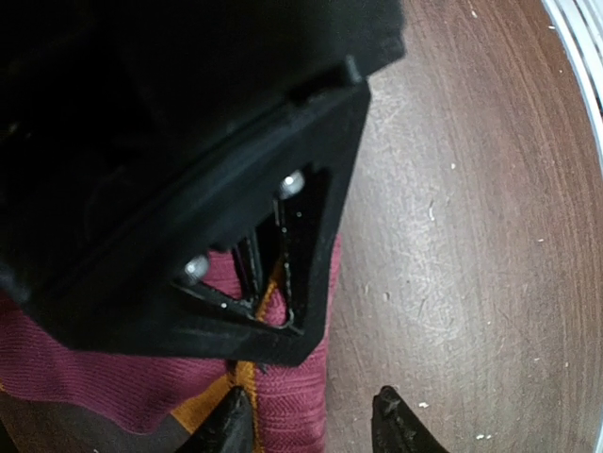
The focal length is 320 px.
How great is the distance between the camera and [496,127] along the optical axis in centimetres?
12.4

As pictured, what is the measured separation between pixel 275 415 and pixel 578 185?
0.187 metres

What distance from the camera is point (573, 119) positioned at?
131 mm

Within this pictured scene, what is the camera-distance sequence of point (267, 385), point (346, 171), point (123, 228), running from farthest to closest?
point (267, 385) > point (346, 171) > point (123, 228)

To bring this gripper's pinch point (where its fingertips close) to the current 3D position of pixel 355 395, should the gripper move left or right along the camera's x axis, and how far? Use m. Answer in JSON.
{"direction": "right", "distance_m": 0.018}

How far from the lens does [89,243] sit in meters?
0.028

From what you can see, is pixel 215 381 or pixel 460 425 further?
pixel 460 425

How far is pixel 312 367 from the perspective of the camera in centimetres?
9.8

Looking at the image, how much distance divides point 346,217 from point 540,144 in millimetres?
112

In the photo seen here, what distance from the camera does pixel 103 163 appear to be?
0.027 metres

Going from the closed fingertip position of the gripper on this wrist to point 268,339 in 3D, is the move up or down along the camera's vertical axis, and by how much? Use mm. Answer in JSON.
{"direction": "up", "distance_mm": 28}

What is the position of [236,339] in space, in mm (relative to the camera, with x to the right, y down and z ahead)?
(-15, 21, 61)

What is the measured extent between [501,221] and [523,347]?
68 mm

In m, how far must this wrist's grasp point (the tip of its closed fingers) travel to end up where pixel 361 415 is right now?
0.044

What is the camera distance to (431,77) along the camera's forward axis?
12.0 centimetres

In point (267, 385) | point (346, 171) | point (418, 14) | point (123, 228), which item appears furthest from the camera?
point (418, 14)

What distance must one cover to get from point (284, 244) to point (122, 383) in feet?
0.268

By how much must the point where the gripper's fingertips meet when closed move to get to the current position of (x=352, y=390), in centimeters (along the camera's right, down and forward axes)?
(1.7, 1.1, 2.8)

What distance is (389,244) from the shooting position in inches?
4.73

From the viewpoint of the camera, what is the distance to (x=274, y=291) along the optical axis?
0.089 m

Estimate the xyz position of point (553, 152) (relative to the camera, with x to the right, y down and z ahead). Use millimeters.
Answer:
(128, -44, 129)

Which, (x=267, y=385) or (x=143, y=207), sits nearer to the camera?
(x=143, y=207)

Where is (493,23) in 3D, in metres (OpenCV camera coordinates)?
(0.098, -0.113, 0.123)

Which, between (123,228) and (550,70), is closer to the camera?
(123,228)

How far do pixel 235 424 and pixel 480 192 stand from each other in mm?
128

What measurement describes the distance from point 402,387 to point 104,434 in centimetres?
14.2

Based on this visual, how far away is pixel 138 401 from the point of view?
9.2 centimetres
